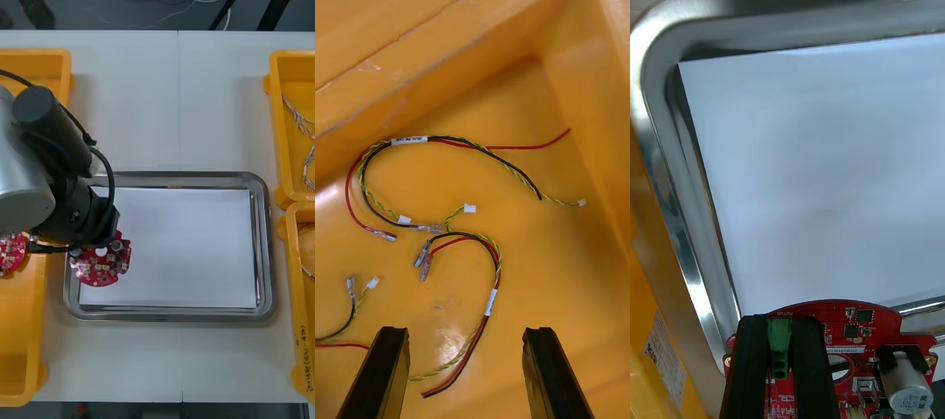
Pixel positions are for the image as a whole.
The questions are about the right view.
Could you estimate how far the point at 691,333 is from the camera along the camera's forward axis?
0.206 metres

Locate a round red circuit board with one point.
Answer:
[860,323]

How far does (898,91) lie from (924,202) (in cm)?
8.5

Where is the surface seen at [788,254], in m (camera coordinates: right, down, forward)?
(0.005, 0.038, 0.191)

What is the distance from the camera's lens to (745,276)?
19.2 centimetres

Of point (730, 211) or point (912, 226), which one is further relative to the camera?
point (912, 226)

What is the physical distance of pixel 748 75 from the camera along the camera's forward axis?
143 mm

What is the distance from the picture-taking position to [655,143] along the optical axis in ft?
0.405

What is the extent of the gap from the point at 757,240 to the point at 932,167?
0.448ft

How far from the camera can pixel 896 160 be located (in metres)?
0.177

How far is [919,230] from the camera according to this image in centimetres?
20.3

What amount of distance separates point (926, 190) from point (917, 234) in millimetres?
37

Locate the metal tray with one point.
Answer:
[669,197]

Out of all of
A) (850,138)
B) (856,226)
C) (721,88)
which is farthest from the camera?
(856,226)

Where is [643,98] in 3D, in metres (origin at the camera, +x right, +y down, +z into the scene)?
(-0.062, -0.047, 0.115)

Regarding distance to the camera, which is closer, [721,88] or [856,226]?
[721,88]

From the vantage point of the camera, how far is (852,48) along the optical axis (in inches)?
5.78

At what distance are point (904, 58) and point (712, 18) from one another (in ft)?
0.371

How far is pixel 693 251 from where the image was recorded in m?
0.149
